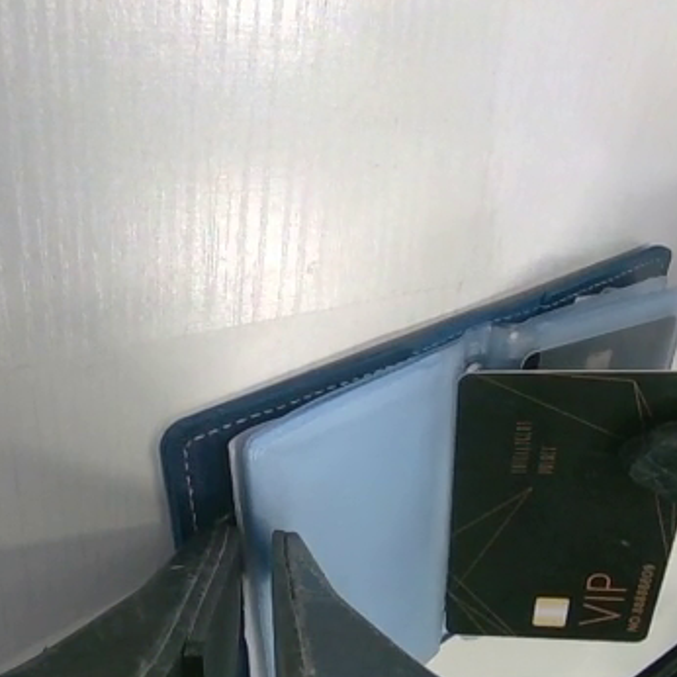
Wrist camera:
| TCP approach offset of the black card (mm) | 28 |
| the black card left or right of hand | right |
